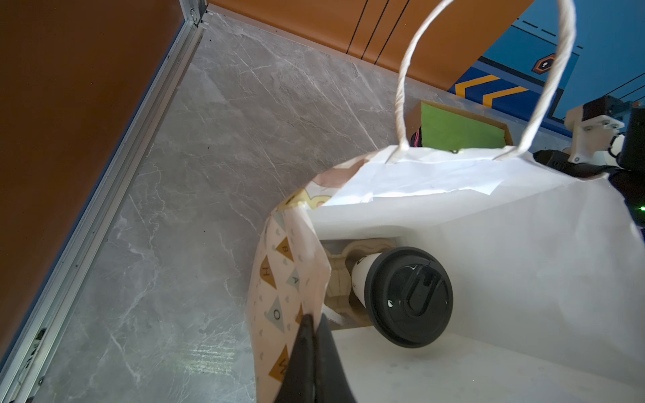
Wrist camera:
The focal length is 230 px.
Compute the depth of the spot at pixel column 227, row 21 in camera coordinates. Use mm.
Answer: 453
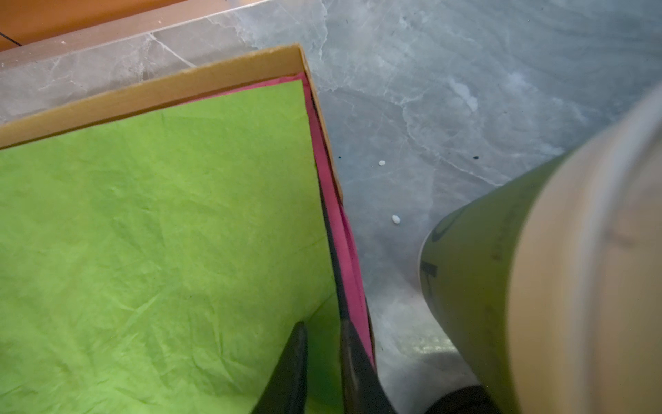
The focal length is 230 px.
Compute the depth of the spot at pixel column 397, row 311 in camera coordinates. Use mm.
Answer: 132
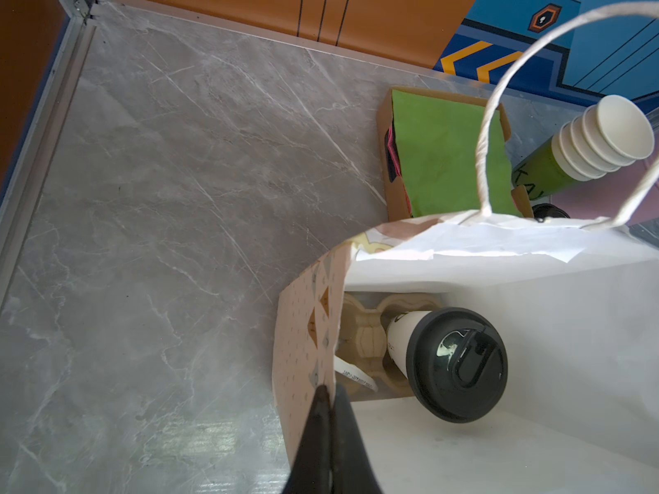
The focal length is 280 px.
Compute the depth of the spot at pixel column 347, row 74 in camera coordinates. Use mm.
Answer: 479
